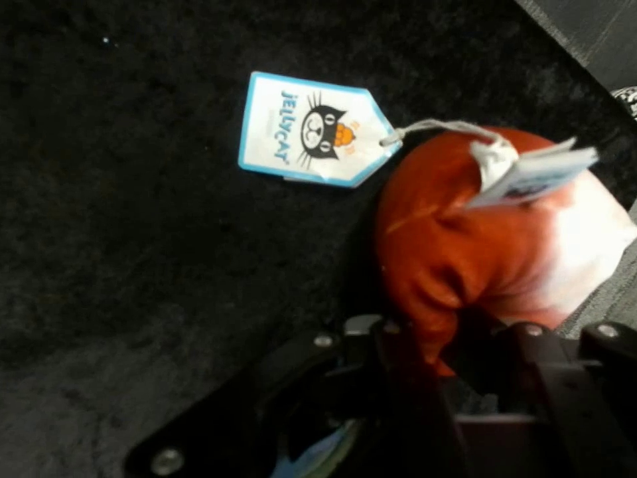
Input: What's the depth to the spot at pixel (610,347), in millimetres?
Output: That's 115 millimetres.
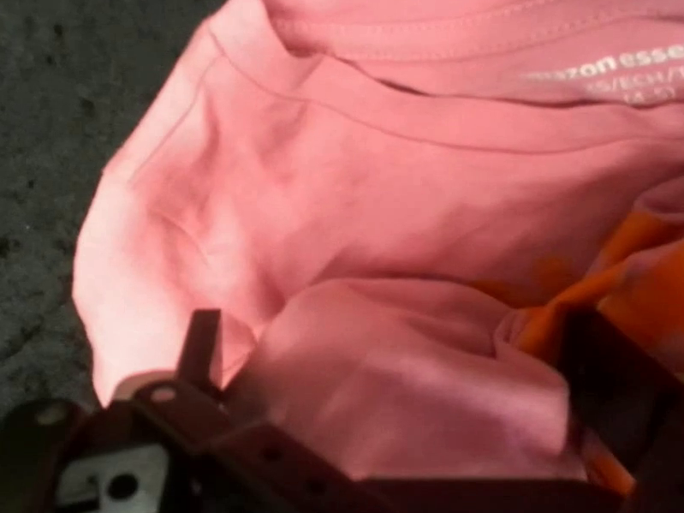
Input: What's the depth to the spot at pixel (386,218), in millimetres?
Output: That's 172 millimetres.
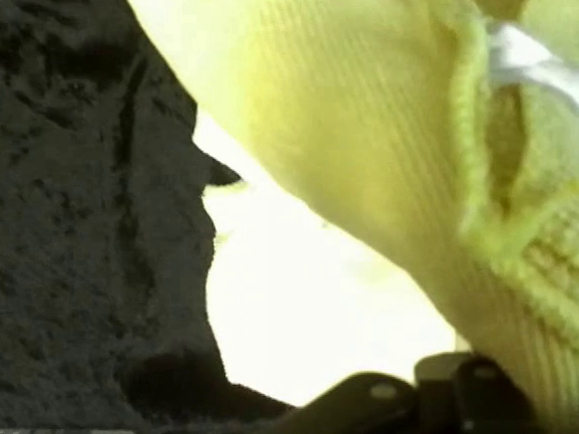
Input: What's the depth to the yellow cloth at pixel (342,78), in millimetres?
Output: That's 145 millimetres.
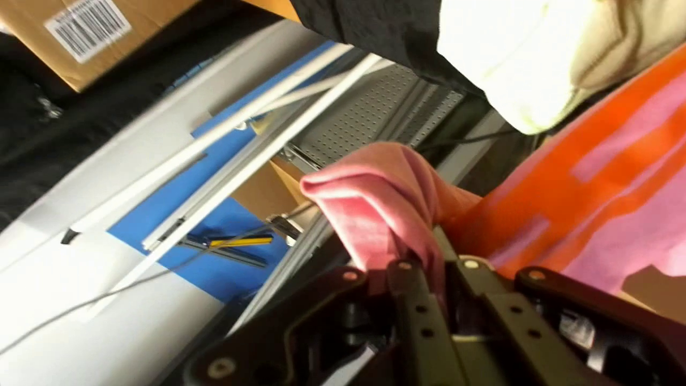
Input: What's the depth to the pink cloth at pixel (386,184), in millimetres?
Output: That's 153 millimetres.
